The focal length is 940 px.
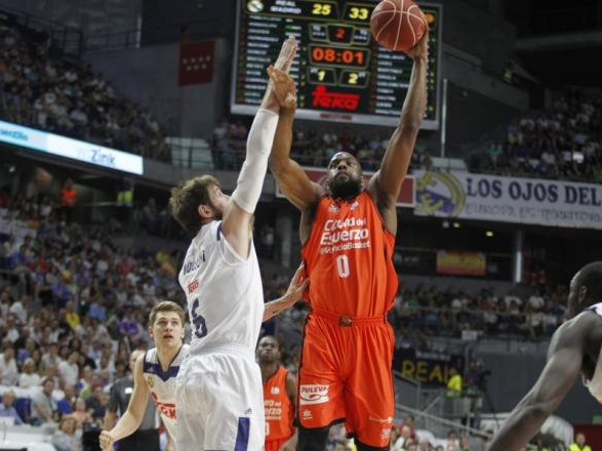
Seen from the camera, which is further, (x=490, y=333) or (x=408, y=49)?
(x=490, y=333)

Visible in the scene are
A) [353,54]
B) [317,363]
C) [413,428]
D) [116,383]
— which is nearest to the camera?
[317,363]

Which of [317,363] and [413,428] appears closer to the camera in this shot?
[317,363]

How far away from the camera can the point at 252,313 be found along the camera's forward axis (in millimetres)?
4882

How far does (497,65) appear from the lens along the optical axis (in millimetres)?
34958

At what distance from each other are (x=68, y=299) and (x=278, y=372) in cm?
1155

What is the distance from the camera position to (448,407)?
22.2 meters

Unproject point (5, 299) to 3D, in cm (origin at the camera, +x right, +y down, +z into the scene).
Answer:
(-534, 134, 1700)

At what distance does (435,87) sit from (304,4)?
13.8 feet

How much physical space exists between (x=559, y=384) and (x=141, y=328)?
16.1 meters

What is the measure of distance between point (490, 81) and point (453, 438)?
2006 centimetres

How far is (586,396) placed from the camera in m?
25.3

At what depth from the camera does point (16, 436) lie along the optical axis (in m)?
11.6

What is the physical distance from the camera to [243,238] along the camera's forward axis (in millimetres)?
4777

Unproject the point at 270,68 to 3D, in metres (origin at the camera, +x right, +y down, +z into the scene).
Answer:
(-0.16, -0.83, 4.95)

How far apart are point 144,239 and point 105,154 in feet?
10.2

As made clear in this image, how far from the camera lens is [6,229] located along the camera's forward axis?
20.8m

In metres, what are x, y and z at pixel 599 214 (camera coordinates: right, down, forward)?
(8.87, -0.32, 28.02)

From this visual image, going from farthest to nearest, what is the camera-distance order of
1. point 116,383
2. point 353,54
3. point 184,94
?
point 184,94, point 353,54, point 116,383

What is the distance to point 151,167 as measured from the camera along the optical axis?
1036 inches

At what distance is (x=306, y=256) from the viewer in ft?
20.7

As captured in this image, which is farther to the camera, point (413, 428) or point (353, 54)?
point (353, 54)

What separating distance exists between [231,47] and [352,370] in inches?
1021
